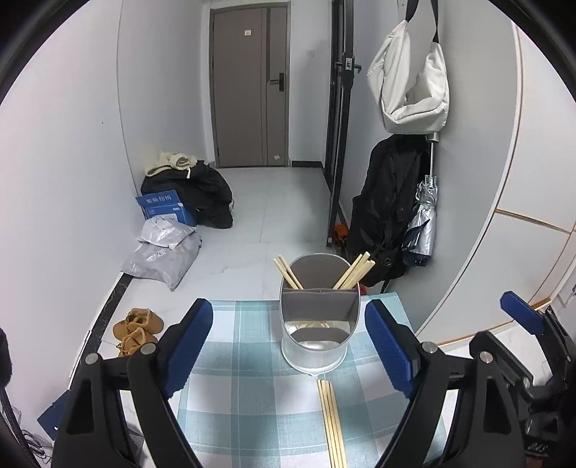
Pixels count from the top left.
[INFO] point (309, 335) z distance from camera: 286 millimetres
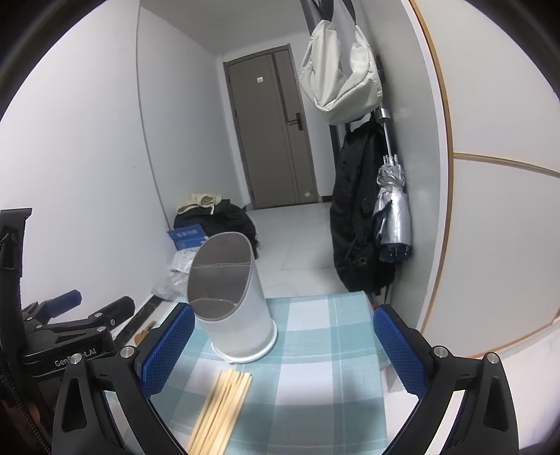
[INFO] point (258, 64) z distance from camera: 1907 millimetres
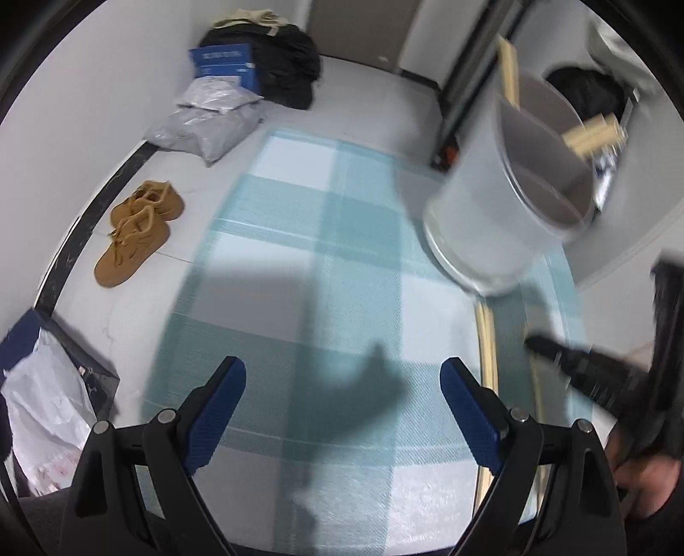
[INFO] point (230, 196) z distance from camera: 203 millimetres
